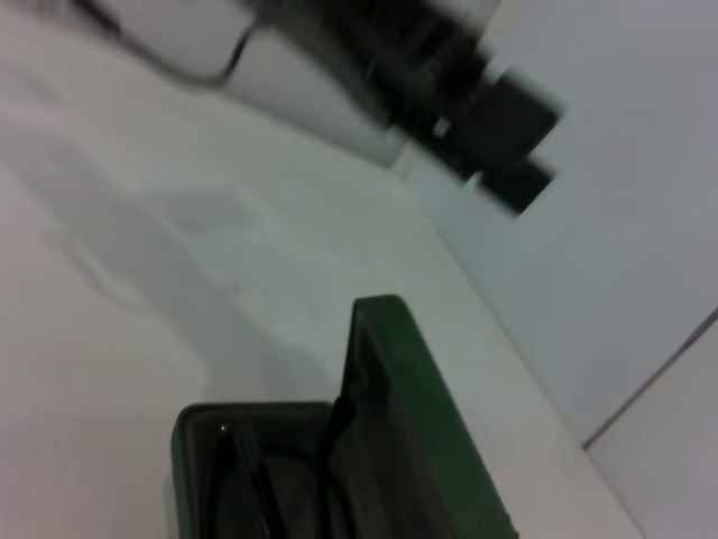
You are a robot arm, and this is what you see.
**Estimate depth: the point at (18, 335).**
Roughly 278 millimetres

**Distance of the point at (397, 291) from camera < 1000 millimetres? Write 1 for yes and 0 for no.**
1

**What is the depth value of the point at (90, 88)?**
Roughly 493 millimetres

